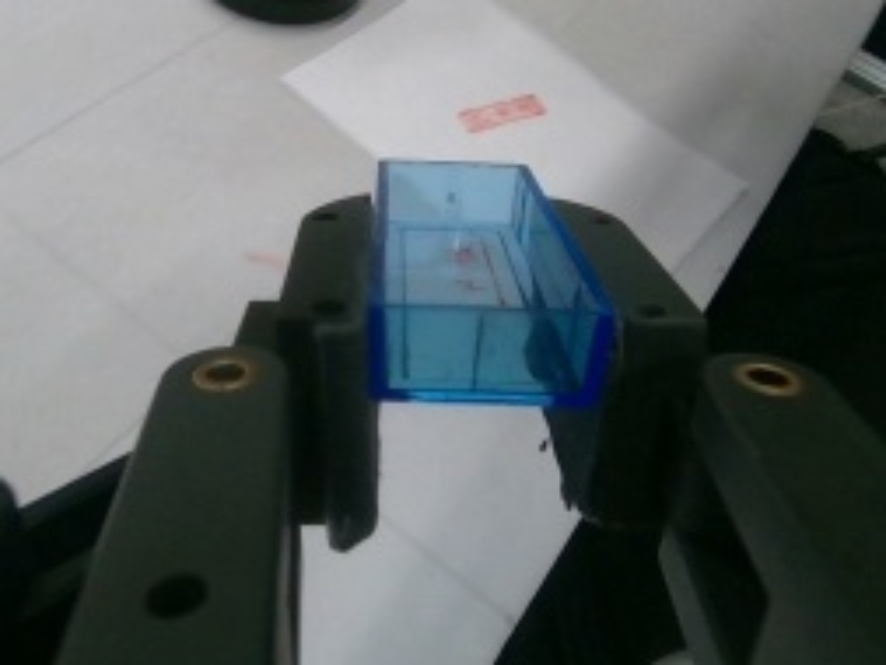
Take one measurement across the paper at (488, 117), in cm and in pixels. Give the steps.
True size ≈ 14.7 cm
Edges: (368, 29), (680, 256)
Apparent size = √((680 − 368)² + (256 − 29)²) = 386 px
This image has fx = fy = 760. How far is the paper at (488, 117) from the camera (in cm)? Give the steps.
Distance = focal length × true size / apparent size = 760 × 14.7 / 386 = 28.9 cm
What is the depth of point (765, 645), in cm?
6.2
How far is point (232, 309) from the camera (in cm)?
22.0
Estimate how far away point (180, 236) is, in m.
0.23
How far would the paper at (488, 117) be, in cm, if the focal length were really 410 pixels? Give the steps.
Distance = focal length × true size / apparent size = 410 × 14.7 / 386 = 15.6 cm
